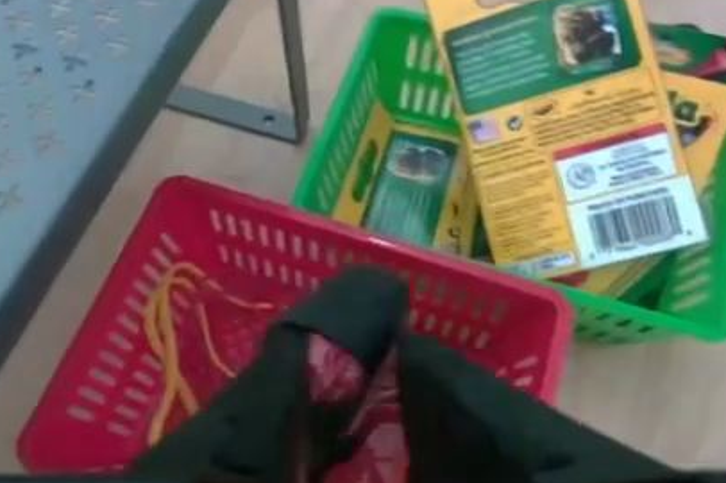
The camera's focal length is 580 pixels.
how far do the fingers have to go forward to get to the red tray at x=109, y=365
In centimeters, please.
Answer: About 8.4 centimeters.
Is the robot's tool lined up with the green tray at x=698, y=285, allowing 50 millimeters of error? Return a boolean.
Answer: False
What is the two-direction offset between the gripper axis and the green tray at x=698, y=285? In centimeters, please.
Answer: Right by 12.7 centimeters; down by 2.4 centimeters.
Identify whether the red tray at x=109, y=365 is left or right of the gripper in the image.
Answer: Left.
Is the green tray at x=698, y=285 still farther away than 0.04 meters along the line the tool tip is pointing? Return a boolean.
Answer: True
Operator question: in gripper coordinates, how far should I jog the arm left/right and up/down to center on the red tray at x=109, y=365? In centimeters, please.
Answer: Left by 7.9 centimeters; down by 5.6 centimeters.
